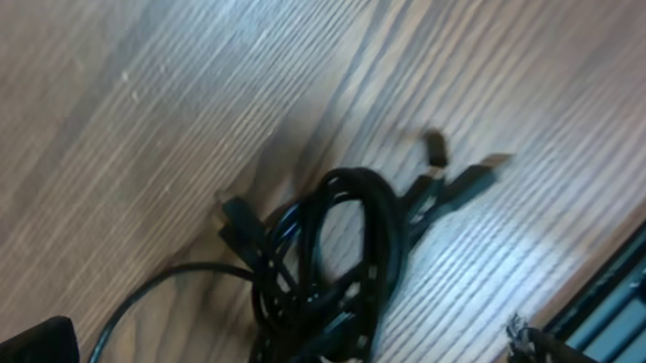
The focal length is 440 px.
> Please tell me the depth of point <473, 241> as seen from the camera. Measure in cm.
26.4cm
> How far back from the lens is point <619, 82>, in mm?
254mm
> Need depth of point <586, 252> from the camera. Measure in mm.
273mm
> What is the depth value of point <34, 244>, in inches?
9.4in
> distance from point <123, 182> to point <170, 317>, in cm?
8.4cm
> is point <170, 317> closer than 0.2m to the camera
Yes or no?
no
